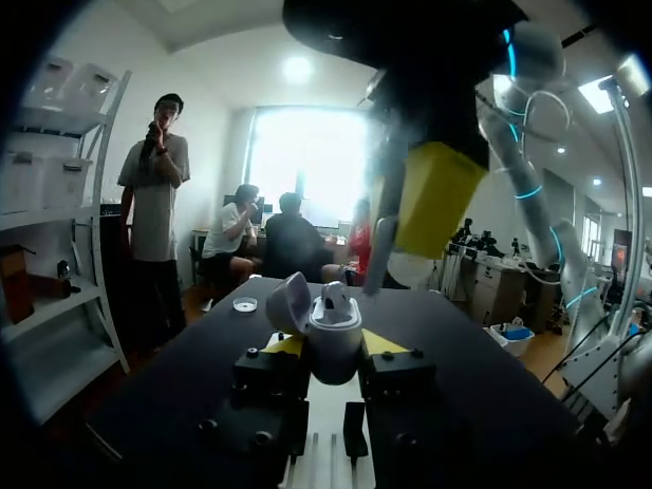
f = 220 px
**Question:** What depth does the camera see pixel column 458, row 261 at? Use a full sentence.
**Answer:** In this image, the depth of pixel column 458, row 261 is roughly 2.05 m.

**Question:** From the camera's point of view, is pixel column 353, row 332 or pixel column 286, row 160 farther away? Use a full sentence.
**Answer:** In this photo, of pixel column 286, row 160 and pixel column 353, row 332, the more distant one is pixel column 286, row 160.

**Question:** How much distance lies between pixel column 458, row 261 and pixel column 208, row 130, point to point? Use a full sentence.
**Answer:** The 3D distance between pixel column 458, row 261 and pixel column 208, row 130 comes to 3.34 m.

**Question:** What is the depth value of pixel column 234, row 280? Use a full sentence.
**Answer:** The estimated depth of pixel column 234, row 280 from the camera is 1.67 m.

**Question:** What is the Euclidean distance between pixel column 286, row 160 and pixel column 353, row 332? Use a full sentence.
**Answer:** A straight line from pixel column 286, row 160 to pixel column 353, row 332 would be 3.11 m long.

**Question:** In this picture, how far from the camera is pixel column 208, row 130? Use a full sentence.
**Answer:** In this image, the depth of pixel column 208, row 130 is roughly 2.29 m.

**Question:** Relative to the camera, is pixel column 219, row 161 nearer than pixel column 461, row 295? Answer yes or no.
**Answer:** No.

